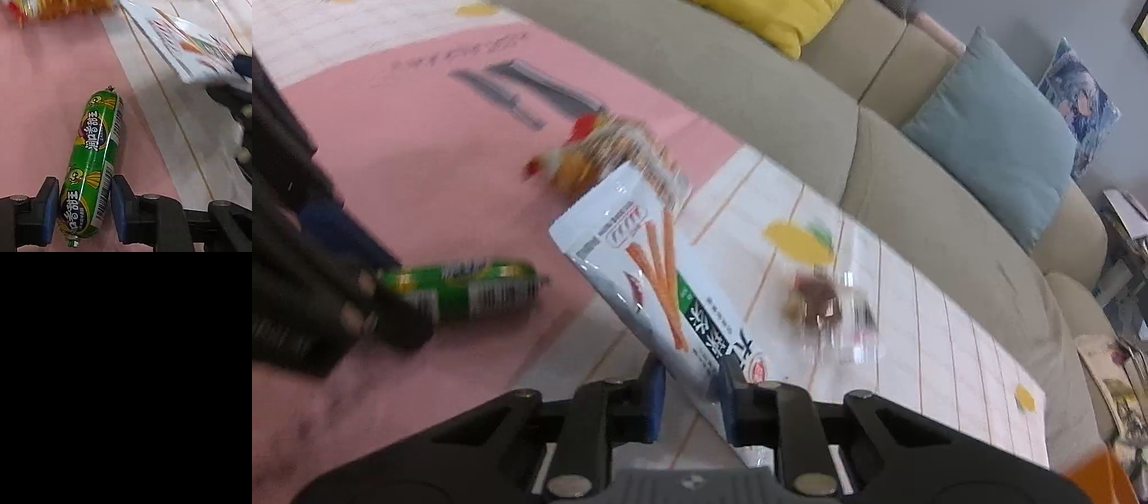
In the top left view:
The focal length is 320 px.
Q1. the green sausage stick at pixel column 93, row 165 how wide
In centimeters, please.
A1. 2.2 centimeters.

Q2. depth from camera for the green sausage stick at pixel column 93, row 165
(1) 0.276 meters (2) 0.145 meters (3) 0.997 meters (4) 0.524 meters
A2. 2

